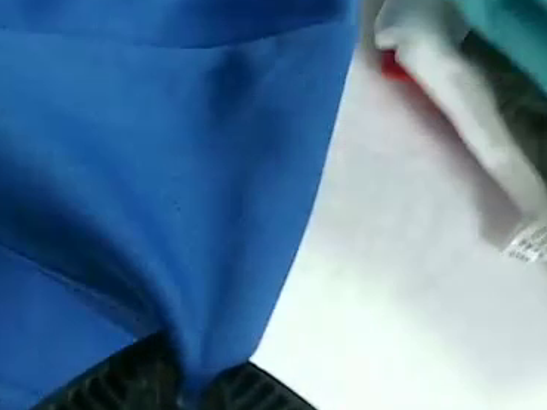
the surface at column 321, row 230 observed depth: 21.4 cm
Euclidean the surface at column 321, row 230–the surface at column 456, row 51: 6.4 cm
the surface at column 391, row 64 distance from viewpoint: 22.0 cm
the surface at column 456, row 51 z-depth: 18.7 cm
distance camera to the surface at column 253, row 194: 16.0 cm
